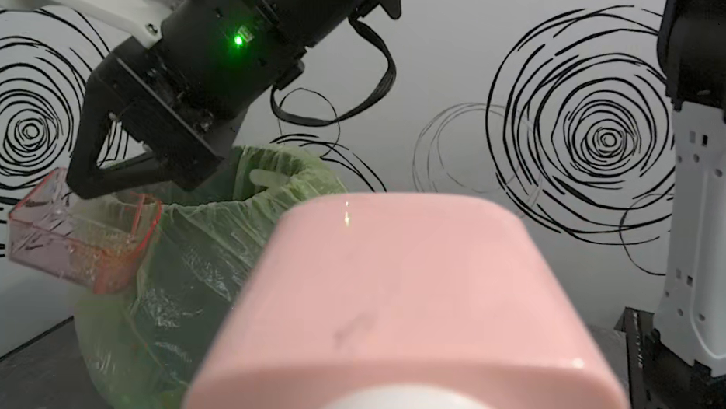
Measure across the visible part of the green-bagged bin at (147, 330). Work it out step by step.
Physical size: about 27.2 cm
Edges: (101, 394), (275, 146)
Size in pixels = sqrt((275 - 101)^2 + (394 - 146)^2) = 303 px
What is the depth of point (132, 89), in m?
0.232
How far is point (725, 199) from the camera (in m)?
0.367
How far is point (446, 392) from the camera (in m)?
0.064
